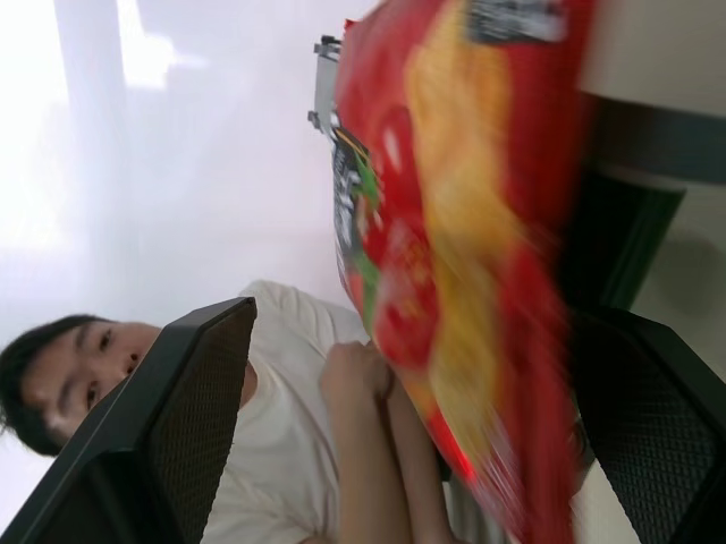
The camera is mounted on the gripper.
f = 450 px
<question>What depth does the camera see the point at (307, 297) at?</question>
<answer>About 724 millimetres.</answer>
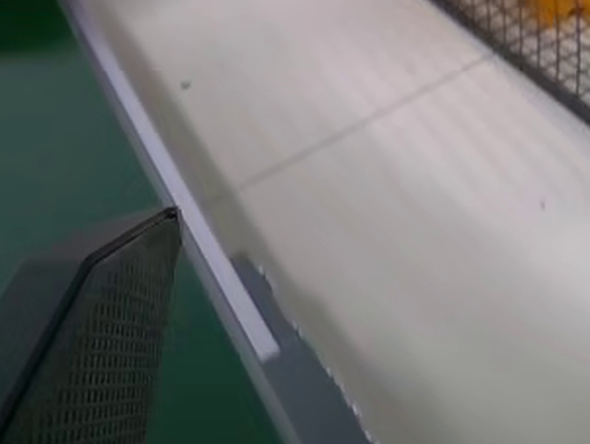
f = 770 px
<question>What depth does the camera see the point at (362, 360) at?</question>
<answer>About 271 millimetres.</answer>
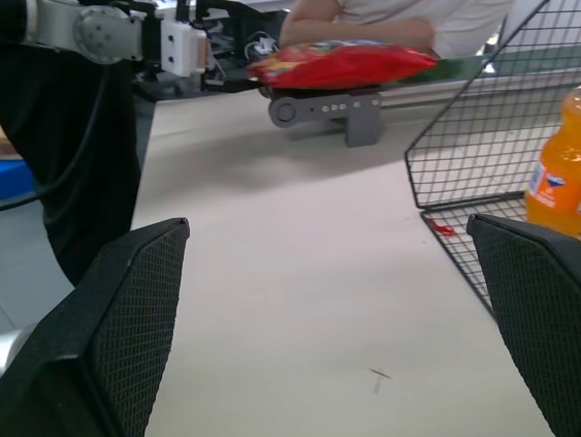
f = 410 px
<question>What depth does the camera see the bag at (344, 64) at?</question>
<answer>About 451 millimetres.</answer>
